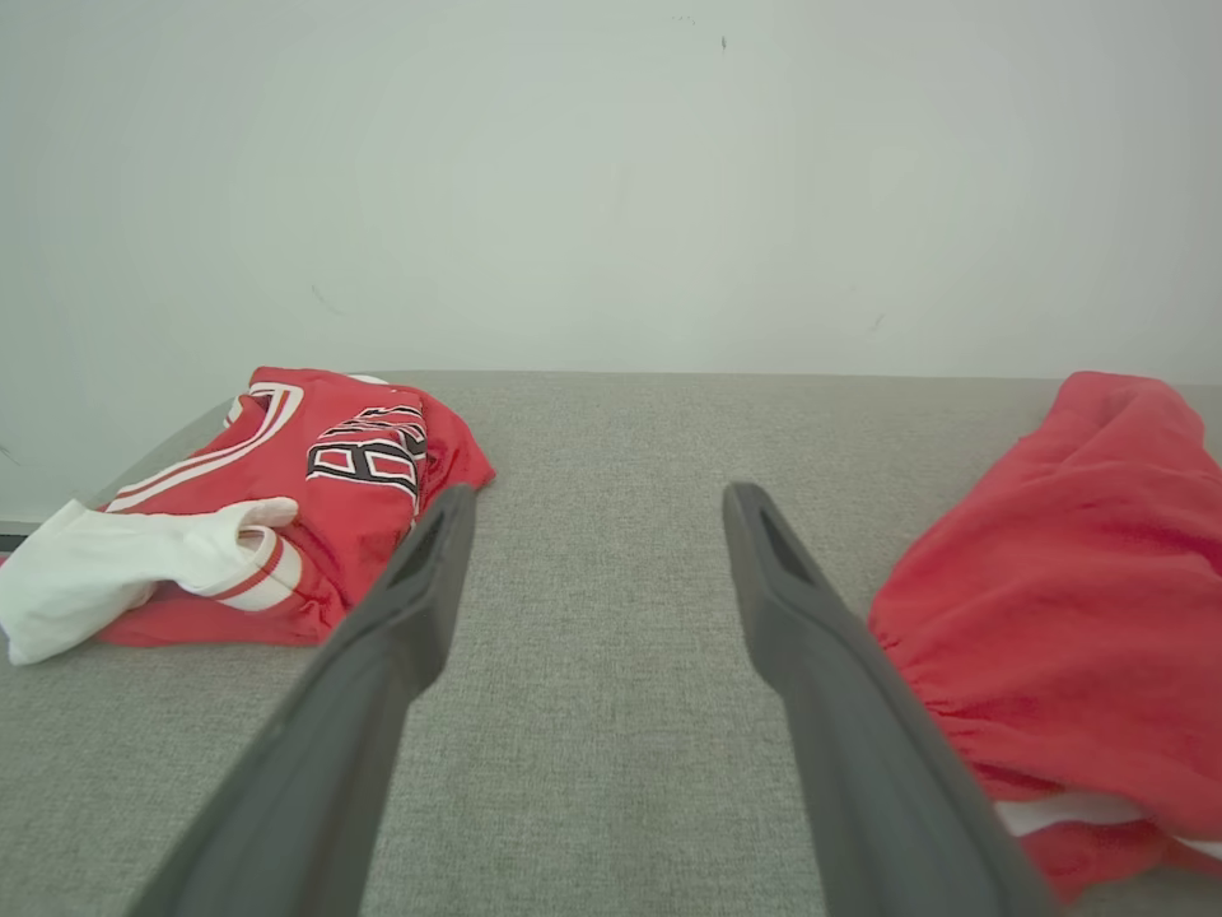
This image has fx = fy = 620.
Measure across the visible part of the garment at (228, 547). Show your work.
True size ≈ 19.4 cm
Opposite edges: (102, 637), (436, 401)
Size in the image = √((436 − 102)² + (637 − 401)²) = 409 px
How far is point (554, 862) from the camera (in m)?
0.19
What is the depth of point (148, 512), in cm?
30.7
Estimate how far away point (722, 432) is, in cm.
39.5
